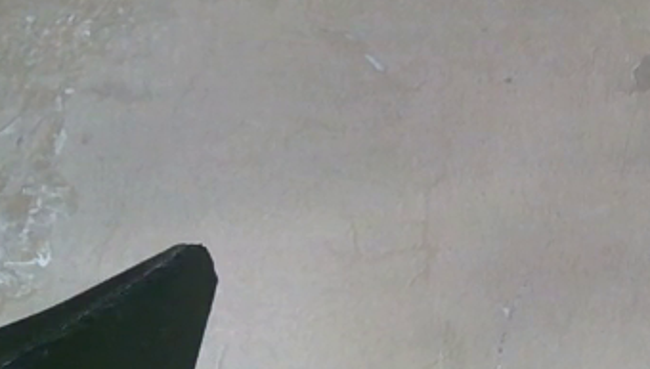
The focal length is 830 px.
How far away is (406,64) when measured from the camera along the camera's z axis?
327mm

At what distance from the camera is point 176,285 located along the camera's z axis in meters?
0.139

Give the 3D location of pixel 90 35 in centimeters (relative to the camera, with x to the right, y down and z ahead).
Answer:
(-8.7, -5.8, 33.6)

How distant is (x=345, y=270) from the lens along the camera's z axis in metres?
0.321

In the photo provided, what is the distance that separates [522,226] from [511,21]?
83 mm

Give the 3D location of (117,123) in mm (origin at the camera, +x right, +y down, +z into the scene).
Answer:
(-75, -24, 332)

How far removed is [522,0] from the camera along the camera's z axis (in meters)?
0.326

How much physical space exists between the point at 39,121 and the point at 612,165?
0.221m

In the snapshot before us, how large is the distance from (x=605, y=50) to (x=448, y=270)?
0.362 ft

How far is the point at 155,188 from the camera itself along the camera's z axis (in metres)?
0.329

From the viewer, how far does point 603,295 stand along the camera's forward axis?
313mm

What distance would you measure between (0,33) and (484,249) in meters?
0.201

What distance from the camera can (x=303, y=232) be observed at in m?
0.324

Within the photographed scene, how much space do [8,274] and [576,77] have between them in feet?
0.741

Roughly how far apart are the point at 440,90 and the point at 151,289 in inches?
8.42

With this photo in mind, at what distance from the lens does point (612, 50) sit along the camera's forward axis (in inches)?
12.68

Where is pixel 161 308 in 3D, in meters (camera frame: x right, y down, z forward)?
(-0.024, 0.018, 0.134)

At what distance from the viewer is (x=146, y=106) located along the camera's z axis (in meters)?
0.332
